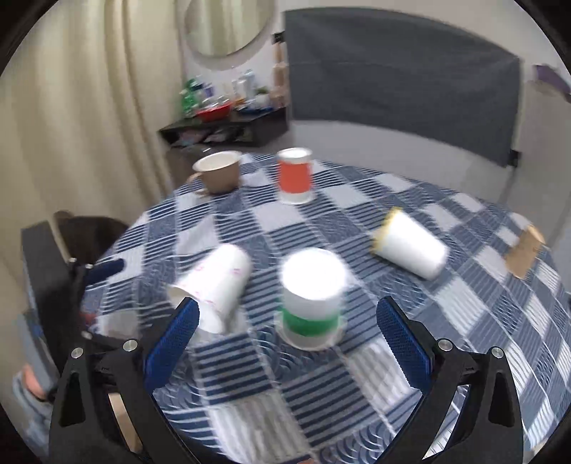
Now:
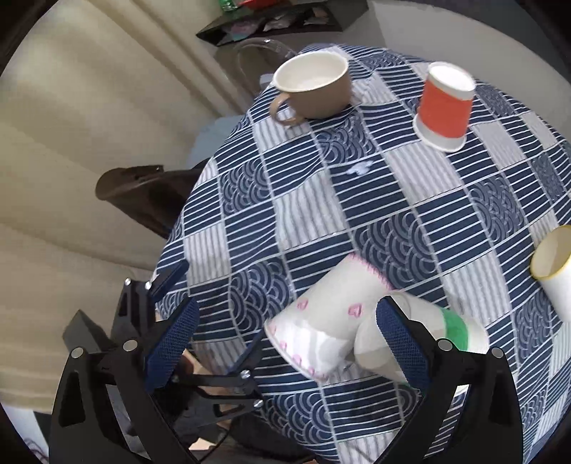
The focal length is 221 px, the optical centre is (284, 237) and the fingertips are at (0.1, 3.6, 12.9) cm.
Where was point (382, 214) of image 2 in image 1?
[244, 237]
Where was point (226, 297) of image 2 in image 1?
[133, 282]
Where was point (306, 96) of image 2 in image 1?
[210, 175]
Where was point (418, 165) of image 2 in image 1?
[273, 212]
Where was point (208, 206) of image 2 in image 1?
[136, 238]
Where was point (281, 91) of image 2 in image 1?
[197, 171]
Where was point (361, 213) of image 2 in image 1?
[230, 237]
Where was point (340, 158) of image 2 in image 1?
[224, 211]
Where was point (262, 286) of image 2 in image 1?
[158, 274]
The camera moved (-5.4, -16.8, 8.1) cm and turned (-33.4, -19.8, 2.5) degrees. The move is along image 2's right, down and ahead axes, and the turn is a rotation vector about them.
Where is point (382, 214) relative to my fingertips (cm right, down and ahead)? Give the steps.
Match in image 1: (244, 237)
Lens distortion: small
Corrected for the turn = (244, 237) rotated by (33.4, 19.8, -2.5) degrees = (320, 90)
Disparity in y = 90 − 214 = -124 px
Pixels from centre = 90 − 237 = -147 px
Depth = (focal length × move down − pixels from centre × move ahead) / disparity = (221 × (-16.8) − (-147) × 8.1) / (-124) = (-3712.8 − (-1190.7)) / (-124) = -2522.1 / (-124) = 20.3 cm
Right of the camera ≈ 9.7 cm
Down from the camera ≈ -2.3 cm
Offset = (right, down, depth) − fingertips = (9.7, -2.3, 20.3) − (0.1, 3.6, 12.9) = (9.6, -5.9, 7.4) cm
Between the fingers? no
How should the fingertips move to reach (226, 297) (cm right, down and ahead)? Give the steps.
Match in image 1: (133, 282)
Lens distortion: too large to triangulate
Estimated depth ≈ 23.6 cm
Right of the camera ≈ -6.5 cm
Down from the camera ≈ 6.7 cm
Offset = (right, down, depth) − fingertips = (-6.5, 6.7, 23.6) − (0.1, 3.6, 12.9) = (-6.6, 3.1, 10.7) cm
Between the fingers? no
